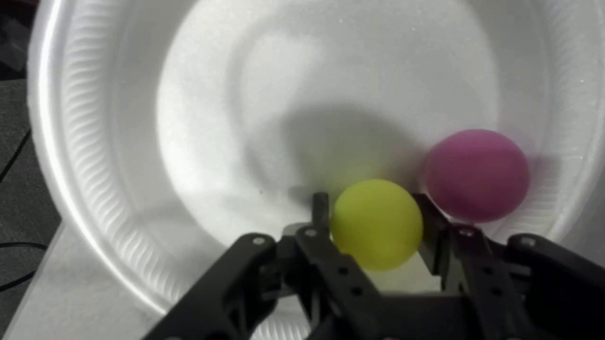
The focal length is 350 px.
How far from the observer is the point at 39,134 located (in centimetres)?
13.1

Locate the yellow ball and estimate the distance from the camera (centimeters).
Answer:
(376,227), 14.6 centimeters

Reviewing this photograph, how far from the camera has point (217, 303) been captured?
3.55 inches

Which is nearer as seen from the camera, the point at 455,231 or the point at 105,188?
the point at 455,231

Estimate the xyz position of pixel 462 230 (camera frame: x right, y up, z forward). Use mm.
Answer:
(58, -22, 126)

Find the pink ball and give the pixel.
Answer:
[477,176]

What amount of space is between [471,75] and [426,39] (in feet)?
0.092

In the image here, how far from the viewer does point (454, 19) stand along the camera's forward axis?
144mm

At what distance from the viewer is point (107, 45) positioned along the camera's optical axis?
0.443ft

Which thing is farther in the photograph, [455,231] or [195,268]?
[195,268]

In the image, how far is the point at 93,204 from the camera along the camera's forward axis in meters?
0.143

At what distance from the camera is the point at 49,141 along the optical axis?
0.432 feet

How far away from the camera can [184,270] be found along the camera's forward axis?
162 mm

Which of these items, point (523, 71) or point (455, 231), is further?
point (523, 71)

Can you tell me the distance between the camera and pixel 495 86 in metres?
0.160

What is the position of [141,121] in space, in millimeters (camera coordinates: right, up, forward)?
(-70, 21, 149)

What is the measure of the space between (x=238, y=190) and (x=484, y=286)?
11.0 cm

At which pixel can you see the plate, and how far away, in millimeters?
(203, 141), 156 millimeters

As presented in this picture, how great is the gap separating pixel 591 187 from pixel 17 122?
3.833 ft

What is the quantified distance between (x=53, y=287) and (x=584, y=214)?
0.280 metres
